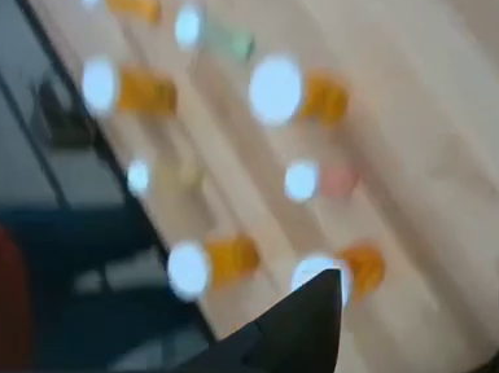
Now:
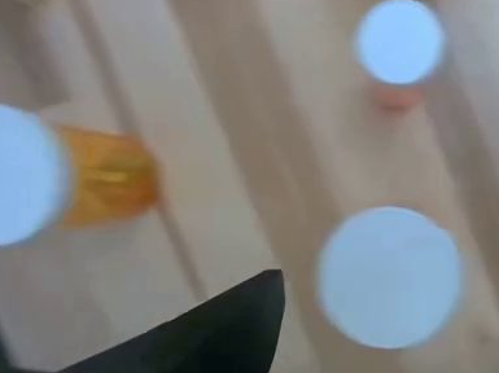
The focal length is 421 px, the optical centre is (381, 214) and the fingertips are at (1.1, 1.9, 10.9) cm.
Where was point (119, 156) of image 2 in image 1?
[234, 246]
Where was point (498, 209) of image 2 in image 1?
[413, 232]
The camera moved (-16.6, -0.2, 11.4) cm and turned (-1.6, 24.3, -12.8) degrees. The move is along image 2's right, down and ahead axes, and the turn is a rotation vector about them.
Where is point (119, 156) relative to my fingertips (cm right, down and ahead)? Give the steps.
Match in image 1: (234, 246)
Lens distortion: small
With the camera's turn undone = (234, 246) rotated by (1.6, -24.3, 12.8) degrees = (-21, 174)
Disparity in x = -21 - 119 = -140 px
Pixels from centre = -21 - 381 = -402 px
Depth = (focal length * move right - pixels from centre * move ahead) / disparity = (421 * (-16.6) - (-402) * 11.4) / (-140) = (-6988.6 - (-4582.8)) / (-140) = -2405.8 / (-140) = 17.2 cm
Right of the camera = (x - centre x) * depth / focal length = (119 - 381) * 17.2 / 421 = -10.7 cm
Down from the camera = (y - centre y) * depth / focal length = (156 - 214) * 17.2 / 421 = -2.4 cm
Offset = (right, down, depth) - fingertips = (-10.7, -2.4, 17.2) - (1.1, 1.9, 10.9) = (-11.8, -4.3, 6.3) cm
Between the fingers? no
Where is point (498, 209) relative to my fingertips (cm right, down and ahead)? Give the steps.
Match in image 1: (413, 232)
Lens distortion: small
With the camera's turn undone = (413, 232) rotated by (1.6, -24.3, 12.8) degrees = (226, 207)
Disparity in x = 226 - 498 = -272 px
Pixels from centre = 226 - 381 = -155 px
Depth = (focal length * move right - pixels from centre * move ahead) / disparity = (421 * (-16.6) - (-155) * 11.4) / (-272) = (-6988.6 - (-1767)) / (-272) = -5221.6 / (-272) = 19.2 cm
Right of the camera = (x - centre x) * depth / focal length = (498 - 381) * 19.2 / 421 = 5.3 cm
Down from the camera = (y - centre y) * depth / focal length = (209 - 214) * 19.2 / 421 = -0.2 cm
Offset = (right, down, depth) - fingertips = (5.3, -0.2, 19.2) - (1.1, 1.9, 10.9) = (4.2, -2.1, 8.3) cm
Between the fingers? no
